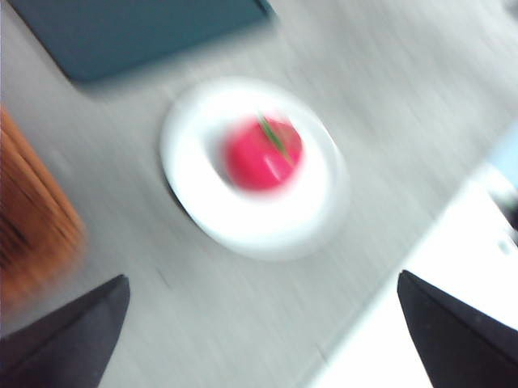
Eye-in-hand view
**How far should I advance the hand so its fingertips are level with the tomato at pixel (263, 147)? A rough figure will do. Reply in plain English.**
For the fingertips to be even with the tomato at pixel (263, 147), the arm must advance 22cm.

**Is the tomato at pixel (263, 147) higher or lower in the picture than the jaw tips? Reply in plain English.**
In the picture, the tomato at pixel (263, 147) appears higher than the jaw tips.

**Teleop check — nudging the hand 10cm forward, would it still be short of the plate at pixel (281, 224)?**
Yep

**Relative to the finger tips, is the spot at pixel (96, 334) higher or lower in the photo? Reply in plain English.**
The spot at pixel (96, 334) is lower in the photo.

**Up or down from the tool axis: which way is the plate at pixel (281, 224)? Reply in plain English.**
For pointing at the plate at pixel (281, 224), the required vertical shift in the gripper's frame is down.

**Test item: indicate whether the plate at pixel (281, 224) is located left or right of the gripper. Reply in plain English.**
Relative to the gripper, the plate at pixel (281, 224) is on the right.

